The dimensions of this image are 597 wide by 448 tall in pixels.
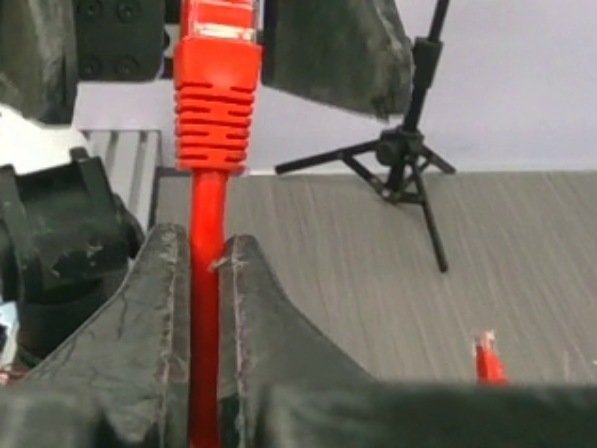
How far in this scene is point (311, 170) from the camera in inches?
30.59

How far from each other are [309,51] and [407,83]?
35mm

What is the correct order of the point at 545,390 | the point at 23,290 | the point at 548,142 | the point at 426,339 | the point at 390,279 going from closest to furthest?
1. the point at 545,390
2. the point at 23,290
3. the point at 426,339
4. the point at 390,279
5. the point at 548,142

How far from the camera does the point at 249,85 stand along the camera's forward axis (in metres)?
0.13

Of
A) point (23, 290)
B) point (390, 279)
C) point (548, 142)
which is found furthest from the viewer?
point (548, 142)

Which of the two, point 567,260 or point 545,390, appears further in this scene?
point 567,260

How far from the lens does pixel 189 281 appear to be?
0.11 m

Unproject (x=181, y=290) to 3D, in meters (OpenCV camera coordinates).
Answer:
(-0.016, 0.009, 0.111)

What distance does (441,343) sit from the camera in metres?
0.60

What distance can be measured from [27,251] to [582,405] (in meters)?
0.45

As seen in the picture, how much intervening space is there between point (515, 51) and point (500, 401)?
804 mm

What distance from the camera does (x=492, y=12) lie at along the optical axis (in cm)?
77.0

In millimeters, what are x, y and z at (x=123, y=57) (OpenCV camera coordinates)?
(-45, -43, 203)

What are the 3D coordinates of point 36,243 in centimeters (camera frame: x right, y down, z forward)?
(-15.1, 1.1, 45.9)

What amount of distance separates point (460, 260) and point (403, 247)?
0.151 ft

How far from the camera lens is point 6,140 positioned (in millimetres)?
475

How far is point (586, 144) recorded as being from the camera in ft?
2.84

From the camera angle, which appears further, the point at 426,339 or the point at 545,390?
the point at 426,339

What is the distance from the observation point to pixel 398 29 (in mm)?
155

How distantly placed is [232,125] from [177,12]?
9.1 centimetres

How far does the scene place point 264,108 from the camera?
0.80 meters
